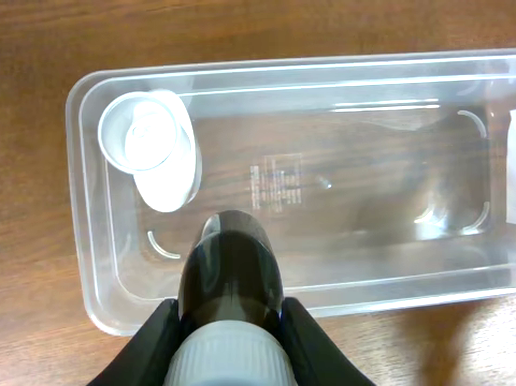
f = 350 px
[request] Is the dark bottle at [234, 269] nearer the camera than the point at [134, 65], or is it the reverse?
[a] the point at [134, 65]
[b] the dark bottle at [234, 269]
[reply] [b]
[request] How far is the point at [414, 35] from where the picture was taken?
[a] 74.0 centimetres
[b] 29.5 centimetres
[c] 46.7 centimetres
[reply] [b]
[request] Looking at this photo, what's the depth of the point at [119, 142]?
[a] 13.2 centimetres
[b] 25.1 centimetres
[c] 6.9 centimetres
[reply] [a]
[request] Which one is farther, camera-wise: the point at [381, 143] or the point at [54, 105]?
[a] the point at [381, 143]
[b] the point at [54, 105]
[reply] [a]
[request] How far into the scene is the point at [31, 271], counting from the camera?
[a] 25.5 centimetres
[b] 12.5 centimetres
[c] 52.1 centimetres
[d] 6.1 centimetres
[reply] [a]
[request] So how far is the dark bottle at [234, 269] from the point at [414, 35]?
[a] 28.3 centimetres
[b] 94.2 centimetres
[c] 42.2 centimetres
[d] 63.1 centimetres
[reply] [a]
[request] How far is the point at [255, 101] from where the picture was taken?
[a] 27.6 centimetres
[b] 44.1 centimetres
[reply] [a]
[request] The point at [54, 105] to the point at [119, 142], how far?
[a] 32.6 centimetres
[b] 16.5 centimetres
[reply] [b]
